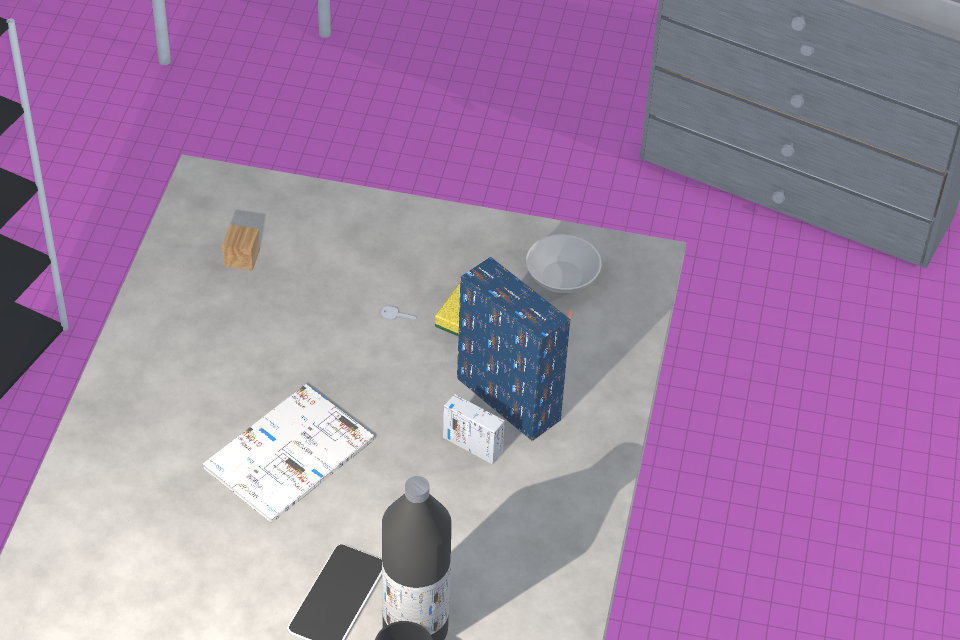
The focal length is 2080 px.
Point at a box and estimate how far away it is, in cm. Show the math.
Location: (512, 348)
Edges: (460, 304), (563, 390)
Span in pixels = √((563 - 460)² + (390 - 304)²) = 134 px
True span ≈ 19.3 cm
Depth = focal length × true span / span in pixels = 2080 × 19.3 / 134 = 299.6 cm
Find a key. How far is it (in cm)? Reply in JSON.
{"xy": [394, 313], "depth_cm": 314.7}
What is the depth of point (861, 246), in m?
4.462
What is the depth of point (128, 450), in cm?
296.1
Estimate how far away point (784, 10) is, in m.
3.999
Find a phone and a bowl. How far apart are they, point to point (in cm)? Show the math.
Phone: pixel (337, 595), depth ≈ 279.7 cm
Bowl: pixel (563, 263), depth ≈ 322.6 cm
Difference in the image plane ≈ 56.1 cm
Depth difference = 322.6 - 279.7 = 42.9 cm
Total distance = √(difference in the image plane² + depth difference²) = √(56.1² + 42.9²) = 70.6 cm
